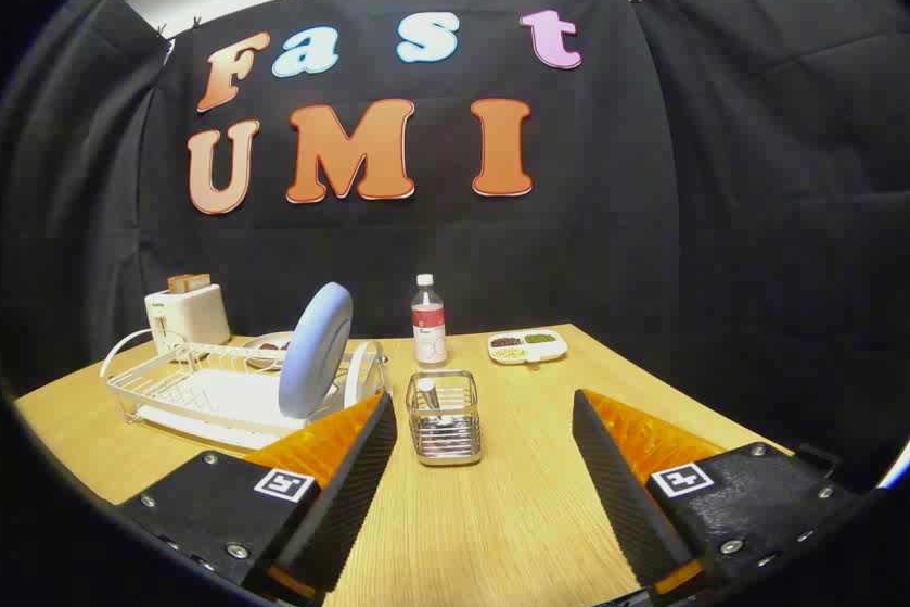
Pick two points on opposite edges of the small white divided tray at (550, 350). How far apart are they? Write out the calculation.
Actual size ≈ 14.8 cm
Edges: (488, 350), (566, 343)
Size in pixels = sqrt((566 - 488)^2 + (350 - 343)^2) = 78 px
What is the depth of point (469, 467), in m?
0.292
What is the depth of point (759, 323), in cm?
63.2
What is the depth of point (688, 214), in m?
0.806
